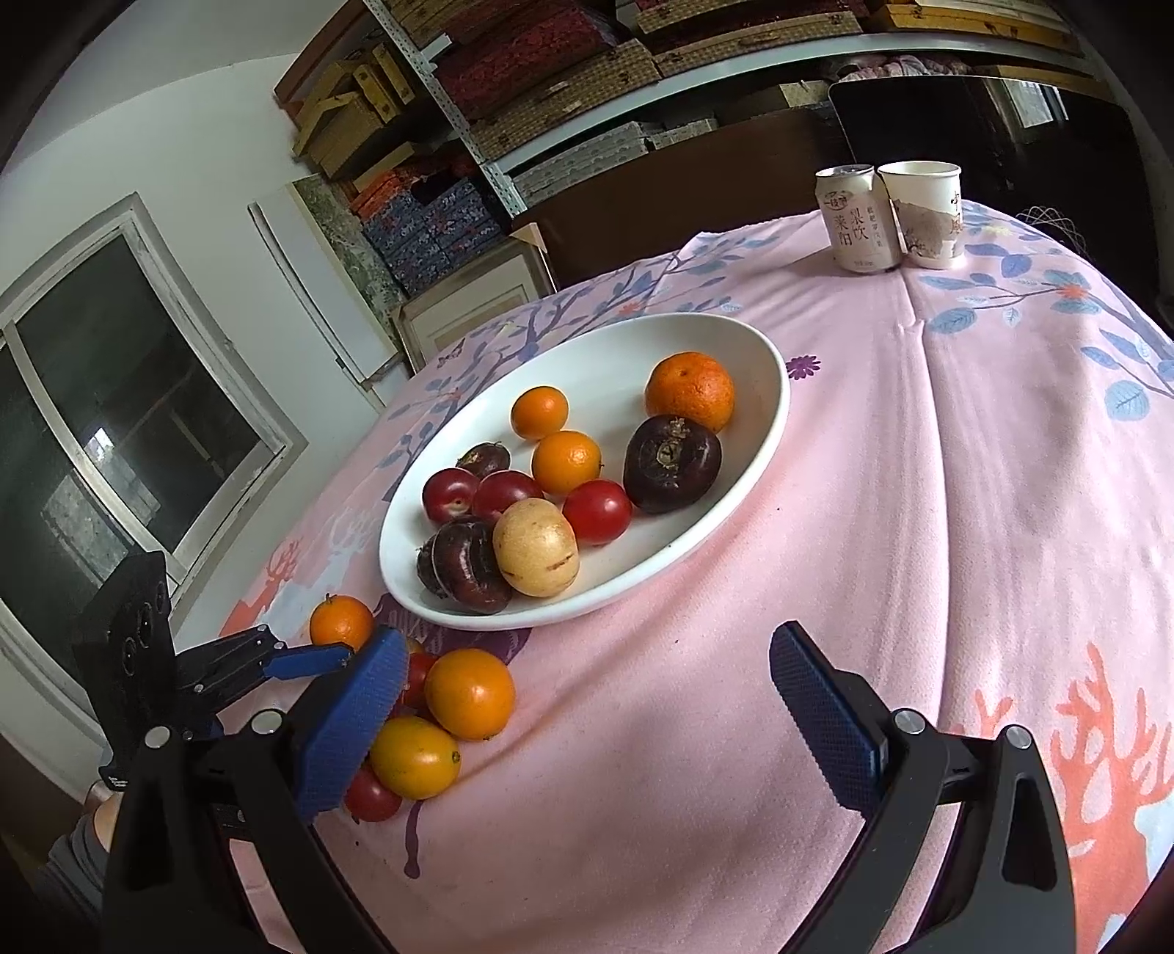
If the picture stays fixed, which way must the frame move to put the paper cup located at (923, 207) in the centre, right or left? right
Which side of the big orange located at (690, 385) needs a block so the paper cup can't slide sideways into it, right or left, from the camera's view? right
Suppose you tipped the photo onto its side so its top edge faced right. Which of the big orange located at (690, 385) or the paper cup would sit nearer the right edge? the paper cup
